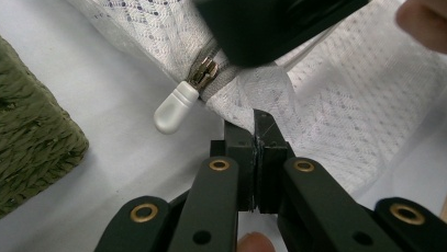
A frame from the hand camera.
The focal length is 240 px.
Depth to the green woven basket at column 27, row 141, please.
about 7.8 cm
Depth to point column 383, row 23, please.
about 17.4 cm
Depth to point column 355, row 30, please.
about 16.9 cm
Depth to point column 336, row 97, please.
about 14.0 cm
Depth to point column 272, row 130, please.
about 8.4 cm
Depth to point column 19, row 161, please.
about 8.1 cm
